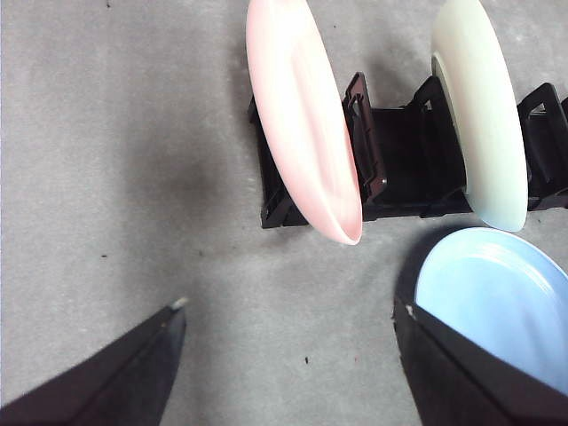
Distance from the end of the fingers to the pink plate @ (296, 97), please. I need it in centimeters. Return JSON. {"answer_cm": 14}
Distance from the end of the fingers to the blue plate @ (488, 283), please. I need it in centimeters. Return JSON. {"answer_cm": 33}
